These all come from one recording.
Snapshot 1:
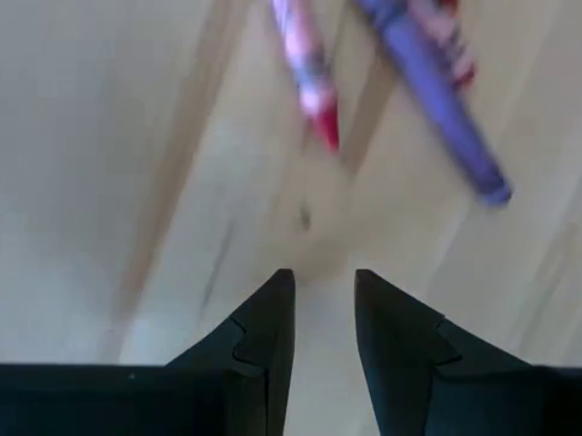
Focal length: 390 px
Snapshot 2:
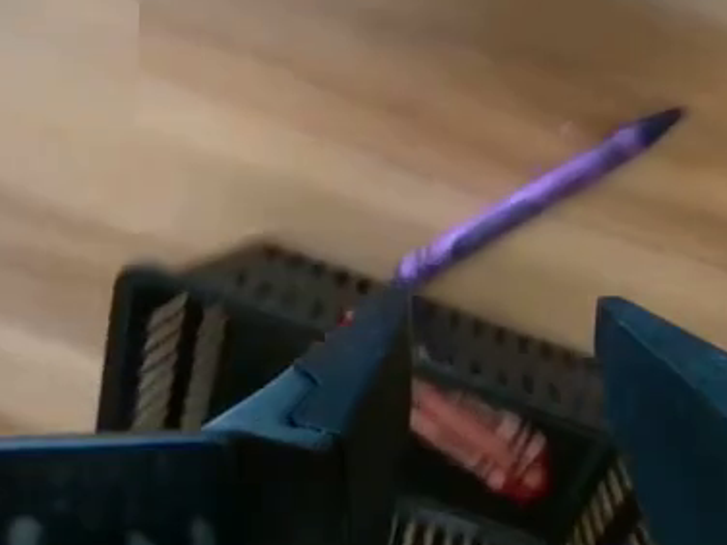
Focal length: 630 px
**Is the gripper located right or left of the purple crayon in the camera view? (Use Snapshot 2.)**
left

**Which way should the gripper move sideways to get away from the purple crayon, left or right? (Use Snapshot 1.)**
left

